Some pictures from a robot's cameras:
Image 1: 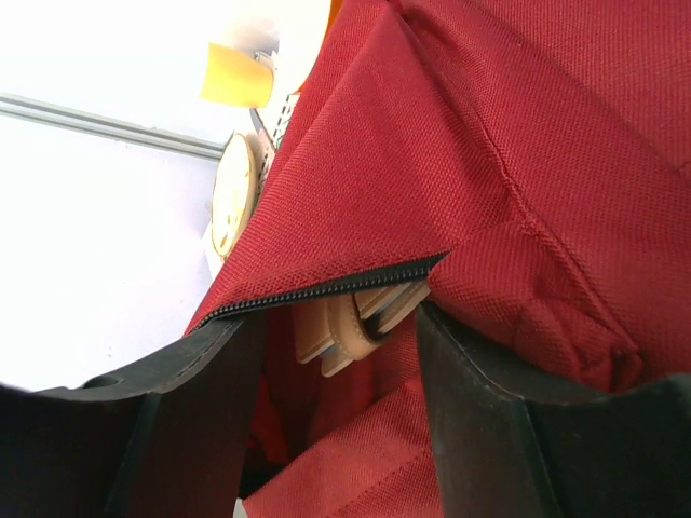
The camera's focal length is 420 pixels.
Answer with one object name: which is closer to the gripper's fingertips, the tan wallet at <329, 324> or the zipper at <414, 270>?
tan wallet

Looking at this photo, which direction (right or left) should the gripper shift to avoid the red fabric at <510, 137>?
left

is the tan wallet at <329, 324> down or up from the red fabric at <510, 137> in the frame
down

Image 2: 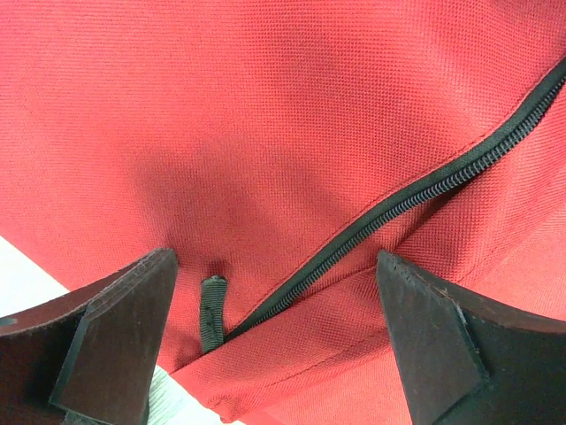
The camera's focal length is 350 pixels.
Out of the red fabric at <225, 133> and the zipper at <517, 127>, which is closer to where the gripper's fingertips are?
red fabric

